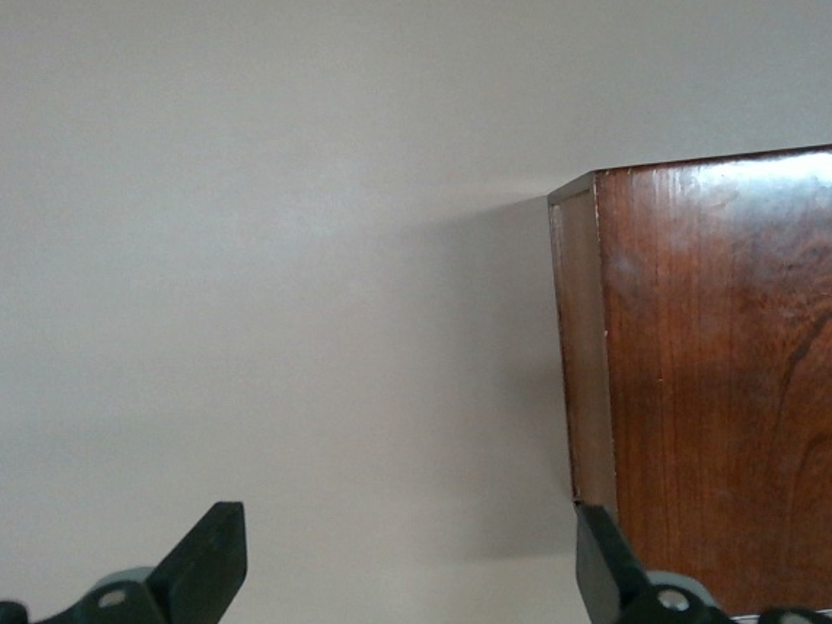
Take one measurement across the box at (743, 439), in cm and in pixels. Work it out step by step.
Real span: about 33.6 cm
Edges: (726, 156), (754, 612)
Span in the image = sqrt((754 - 726)^2 + (612 - 156)^2) = 457 px
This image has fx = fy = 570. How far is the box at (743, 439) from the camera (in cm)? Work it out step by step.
Depth = focal length * real span / span in the image = 570 * 33.6 / 457 = 41.9 cm
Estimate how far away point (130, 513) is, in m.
0.65
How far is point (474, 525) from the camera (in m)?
0.64
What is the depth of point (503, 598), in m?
0.66
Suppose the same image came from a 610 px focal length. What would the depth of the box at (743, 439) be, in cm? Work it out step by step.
Depth = focal length * real span / span in the image = 610 * 33.6 / 457 = 44.8 cm
